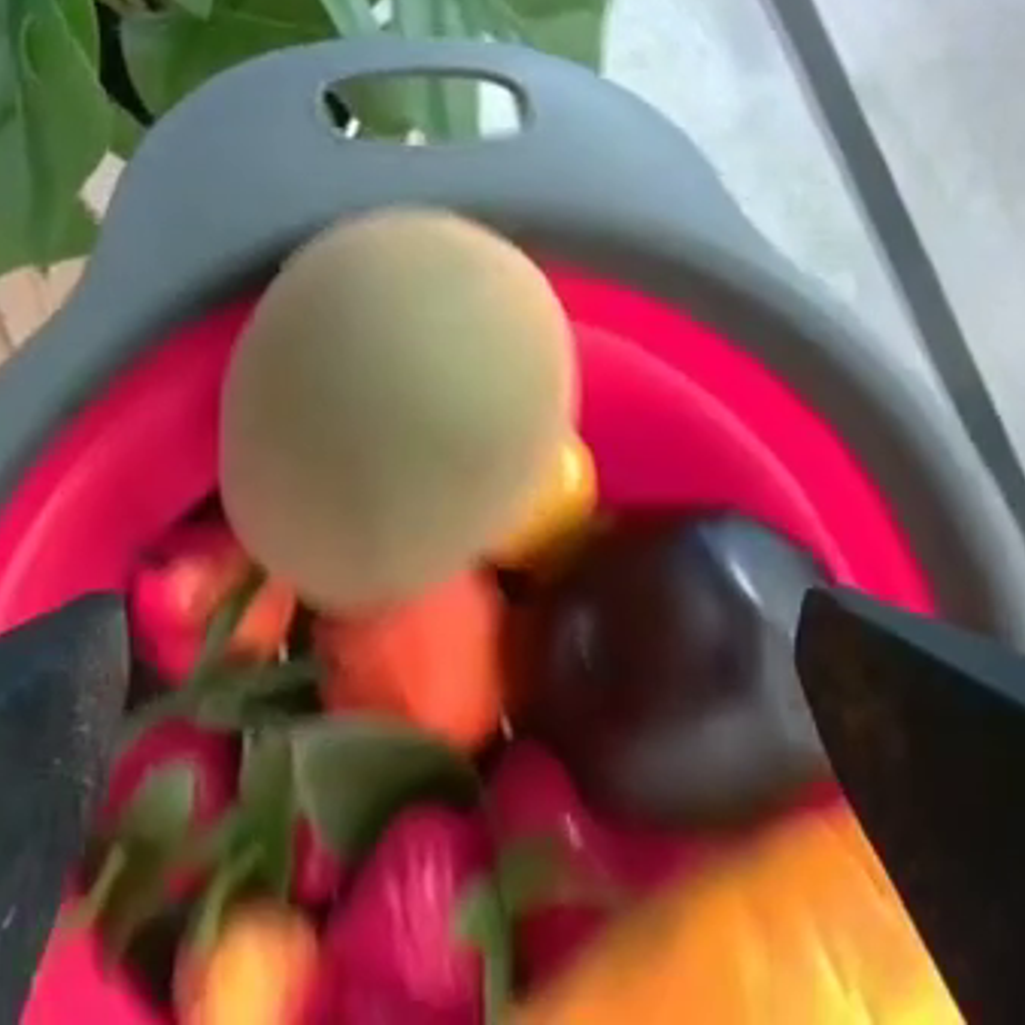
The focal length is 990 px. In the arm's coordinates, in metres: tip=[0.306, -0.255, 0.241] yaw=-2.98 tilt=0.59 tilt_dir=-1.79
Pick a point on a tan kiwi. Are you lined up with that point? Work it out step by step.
Tan kiwi: pixel (395, 420)
Where the gripper would land: (349, 649)
Gap right in the image ~ -0.007 m (measured parallel to the ground, though from here the point appears right of the landing spot)
Gap up in the image ~ 0.028 m
Image right, in the arm's axes = (cos(yaw), sin(yaw)) = (cos(-2.98), sin(-2.98)) = (-0.987, -0.161)
Image up, in the arm's axes = (-sin(yaw), cos(yaw)) = (0.161, -0.987)
Move = gap right * image right + gap up * image up = -0.007 * (-0.987, -0.161) + 0.028 * (0.161, -0.987) = (0.011, -0.027) m
New position = tip + move = (0.306, -0.255) + (0.011, -0.027) = (0.317, -0.282) m
Length of the move = sqrt(0.011**2 + (-0.027)**2) = 0.029 m
Lined up (within 0.02 m)? 0.029 >= 0.02, so no
